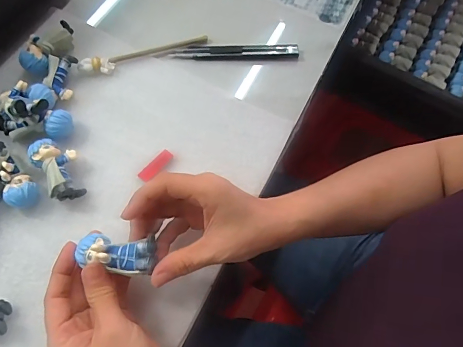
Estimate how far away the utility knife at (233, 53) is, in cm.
41.3
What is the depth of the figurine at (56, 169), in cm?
34.2
